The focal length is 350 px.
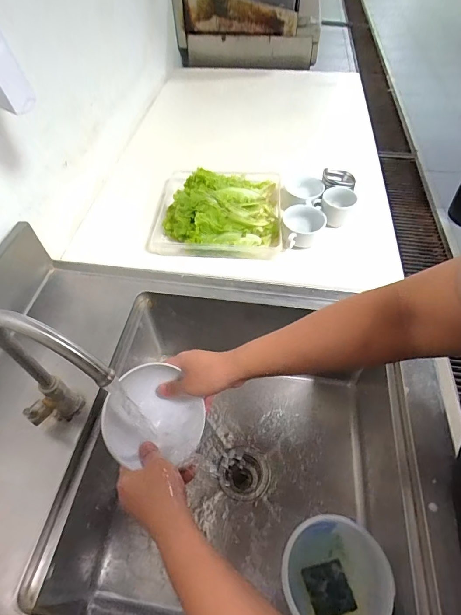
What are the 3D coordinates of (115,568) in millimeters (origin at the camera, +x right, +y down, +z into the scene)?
(-221, 501, 667)

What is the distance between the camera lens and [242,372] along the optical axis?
0.408m

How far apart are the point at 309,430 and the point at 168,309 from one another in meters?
0.435

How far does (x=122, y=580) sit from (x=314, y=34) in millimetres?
2398

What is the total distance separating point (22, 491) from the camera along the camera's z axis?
1.684 ft

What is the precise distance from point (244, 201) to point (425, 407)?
59.7 cm

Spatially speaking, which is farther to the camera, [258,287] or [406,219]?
[406,219]

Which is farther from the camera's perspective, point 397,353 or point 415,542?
point 415,542

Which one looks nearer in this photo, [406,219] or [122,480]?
[122,480]

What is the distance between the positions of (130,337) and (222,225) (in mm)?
339

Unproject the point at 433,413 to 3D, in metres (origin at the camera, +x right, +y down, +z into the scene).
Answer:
(0.325, 0.169, 0.556)

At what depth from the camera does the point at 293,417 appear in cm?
83.9

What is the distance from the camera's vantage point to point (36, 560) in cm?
45.4

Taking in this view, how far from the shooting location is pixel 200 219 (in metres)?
0.797

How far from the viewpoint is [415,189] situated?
2.504 meters

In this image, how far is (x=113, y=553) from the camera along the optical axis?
2.253 ft

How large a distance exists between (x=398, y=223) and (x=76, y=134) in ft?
6.252

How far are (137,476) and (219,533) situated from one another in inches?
16.25

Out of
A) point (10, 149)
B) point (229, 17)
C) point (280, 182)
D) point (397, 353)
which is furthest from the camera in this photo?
point (229, 17)

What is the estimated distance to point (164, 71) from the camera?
5.017 ft

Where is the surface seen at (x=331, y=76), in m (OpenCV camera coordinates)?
(0.433, -0.989, 1.488)

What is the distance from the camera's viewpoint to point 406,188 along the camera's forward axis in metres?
2.499

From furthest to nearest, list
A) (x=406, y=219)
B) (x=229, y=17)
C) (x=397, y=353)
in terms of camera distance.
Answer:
1. (x=406, y=219)
2. (x=229, y=17)
3. (x=397, y=353)
